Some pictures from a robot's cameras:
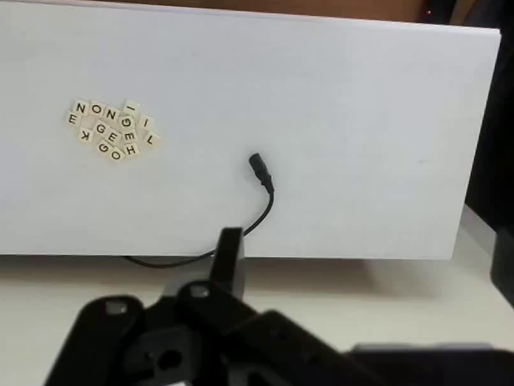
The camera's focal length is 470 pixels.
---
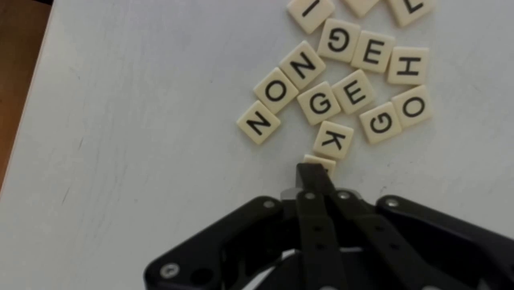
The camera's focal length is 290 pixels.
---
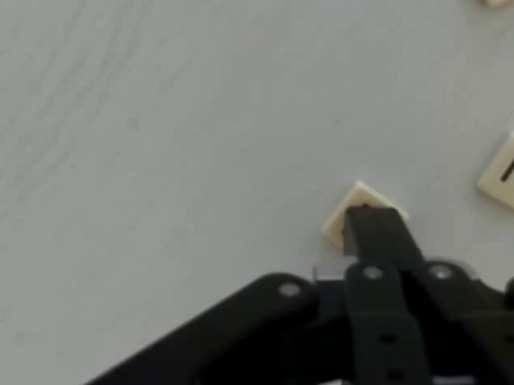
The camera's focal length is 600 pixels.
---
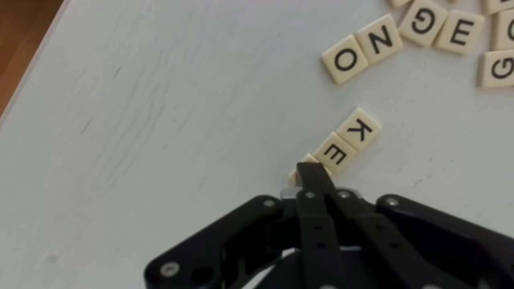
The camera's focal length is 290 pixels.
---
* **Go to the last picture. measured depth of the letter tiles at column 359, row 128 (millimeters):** 168
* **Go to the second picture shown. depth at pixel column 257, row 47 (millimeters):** 161
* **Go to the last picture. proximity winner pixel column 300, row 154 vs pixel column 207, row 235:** pixel column 207, row 235
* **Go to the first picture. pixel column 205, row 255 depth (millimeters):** 743
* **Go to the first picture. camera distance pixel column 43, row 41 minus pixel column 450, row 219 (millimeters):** -116
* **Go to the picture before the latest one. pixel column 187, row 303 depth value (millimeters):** 190
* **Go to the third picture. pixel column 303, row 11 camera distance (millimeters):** 163
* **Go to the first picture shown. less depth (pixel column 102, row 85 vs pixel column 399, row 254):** pixel column 102, row 85
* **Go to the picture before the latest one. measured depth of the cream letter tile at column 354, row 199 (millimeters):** 177
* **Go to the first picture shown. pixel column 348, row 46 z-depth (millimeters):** 623
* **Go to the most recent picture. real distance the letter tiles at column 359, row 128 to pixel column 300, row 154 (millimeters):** 37
